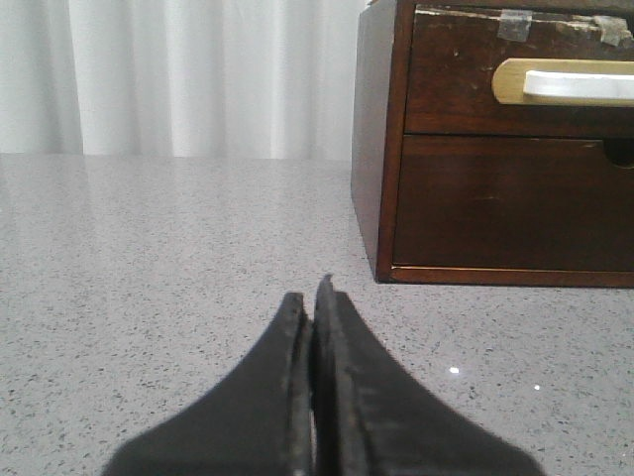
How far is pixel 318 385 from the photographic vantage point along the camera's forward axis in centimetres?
9.5

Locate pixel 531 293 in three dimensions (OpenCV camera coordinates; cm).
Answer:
(16.0, 5.8, 36.6)

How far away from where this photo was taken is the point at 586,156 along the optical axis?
34.1 centimetres

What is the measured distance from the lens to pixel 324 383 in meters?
0.090

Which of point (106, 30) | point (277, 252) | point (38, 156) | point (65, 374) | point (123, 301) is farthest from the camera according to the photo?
point (38, 156)

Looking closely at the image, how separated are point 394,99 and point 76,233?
1.084 ft

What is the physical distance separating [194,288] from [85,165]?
46.9 centimetres

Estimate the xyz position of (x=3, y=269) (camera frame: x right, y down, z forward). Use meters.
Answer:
(-0.253, 0.043, 0.395)

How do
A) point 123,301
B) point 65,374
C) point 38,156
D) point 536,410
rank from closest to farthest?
point 536,410 → point 65,374 → point 123,301 → point 38,156

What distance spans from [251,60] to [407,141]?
46.9cm

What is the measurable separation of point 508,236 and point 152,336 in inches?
10.19

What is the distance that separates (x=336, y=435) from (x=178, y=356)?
0.771ft

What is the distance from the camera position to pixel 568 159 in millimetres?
342

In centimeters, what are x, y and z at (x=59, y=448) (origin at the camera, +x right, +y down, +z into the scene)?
(-11.6, 10.5, 22.0)

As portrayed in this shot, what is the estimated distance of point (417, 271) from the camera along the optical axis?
0.372m

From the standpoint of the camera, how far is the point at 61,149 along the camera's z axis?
795 millimetres

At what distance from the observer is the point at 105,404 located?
0.813ft

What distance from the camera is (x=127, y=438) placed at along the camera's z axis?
0.225m

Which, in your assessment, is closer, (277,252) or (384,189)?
(384,189)

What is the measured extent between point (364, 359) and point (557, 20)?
312mm

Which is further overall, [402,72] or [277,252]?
[277,252]

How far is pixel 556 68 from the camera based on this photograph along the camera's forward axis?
31.8 cm
